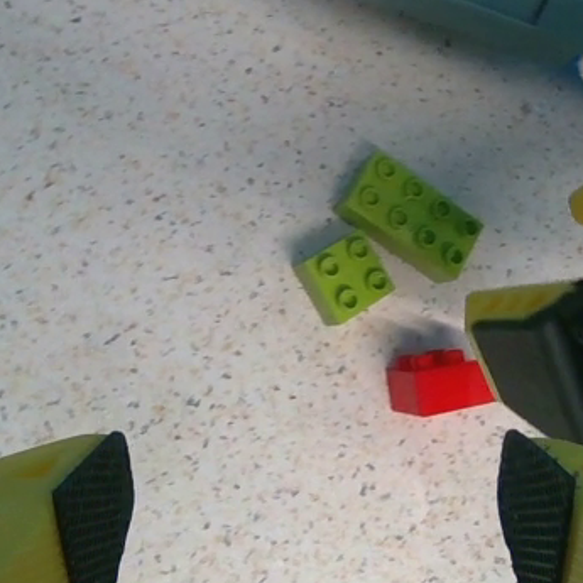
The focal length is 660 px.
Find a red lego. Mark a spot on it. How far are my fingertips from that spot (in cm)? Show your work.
Where the fingertips would meet: pixel (316, 470), depth ≈ 9.3 cm
Red lego: pixel (440, 382), depth ≈ 27.9 cm
Ahead = object depth − fingertip depth = 27.9 − 9.3 = 18.6 cm
Right of the fingertips ≈ 5.5 cm
Down from the fingertips ≈ 3.1 cm
Total distance = √(ahead² + right² + down²) = √(18.6² + 5.5² + 3.1²) = 19.6 cm
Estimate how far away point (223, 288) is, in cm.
28.9
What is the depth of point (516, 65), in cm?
36.0
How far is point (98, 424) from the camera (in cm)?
26.4
